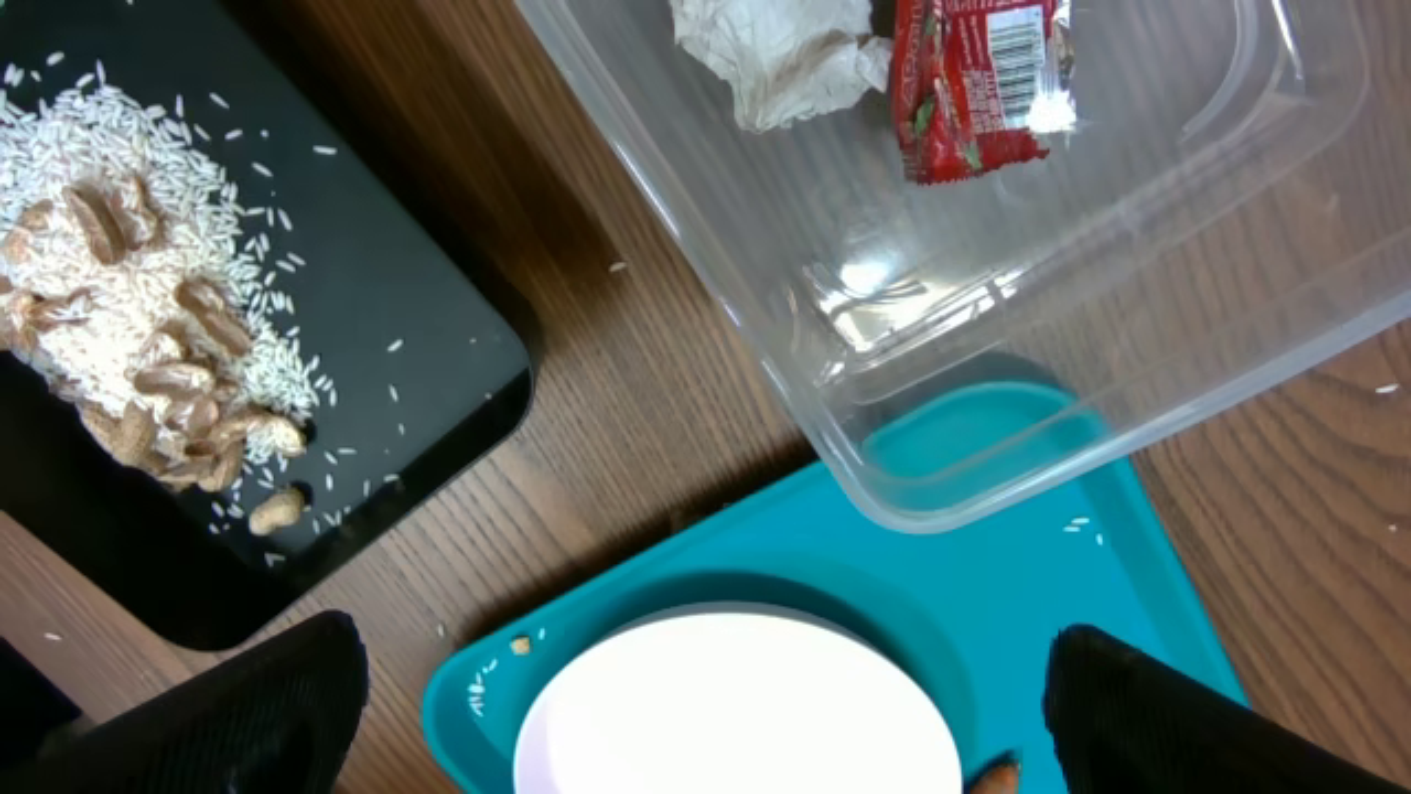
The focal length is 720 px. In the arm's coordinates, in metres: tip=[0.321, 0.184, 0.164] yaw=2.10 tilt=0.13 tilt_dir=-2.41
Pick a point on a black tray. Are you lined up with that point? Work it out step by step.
Black tray: at (384, 285)
Where the gripper would land: (718, 336)
Offset right in the image ~ -0.119 m
Offset up in the image ~ 0.017 m
Image right, in the arm's axes = (cos(yaw), sin(yaw)) = (cos(2.10), sin(2.10)) = (-0.505, 0.863)
Image up, in the arm's axes = (-sin(yaw), cos(yaw)) = (-0.863, -0.505)
Move = offset right * image right + offset up * image up = -0.119 * (-0.505, 0.863) + 0.017 * (-0.863, -0.505) = (0.045, -0.111) m
Goal = tip + move = (0.321, 0.184) + (0.045, -0.111) = (0.366, 0.073) m
Length of the move = sqrt(0.045**2 + (-0.111)**2) = 0.120 m
Lined up (within 0.02 m)? 0.120 >= 0.02, so no
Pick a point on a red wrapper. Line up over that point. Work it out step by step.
Red wrapper: at (982, 65)
Where the gripper would land: (718, 336)
Offset right in the image ~ 0.072 m
Offset up in the image ~ 0.088 m
Image right, in the arm's axes = (cos(yaw), sin(yaw)) = (cos(2.10), sin(2.10)) = (-0.505, 0.863)
Image up, in the arm's axes = (-sin(yaw), cos(yaw)) = (-0.863, -0.505)
Move = offset right * image right + offset up * image up = 0.072 * (-0.505, 0.863) + 0.088 * (-0.863, -0.505) = (-0.112, 0.018) m
Goal = tip + move = (0.321, 0.184) + (-0.112, 0.018) = (0.209, 0.202) m
Length of the move = sqrt((-0.112)**2 + 0.018**2) = 0.113 m
Lined up before moving (within 0.02 m)? 0.113 >= 0.02, so no
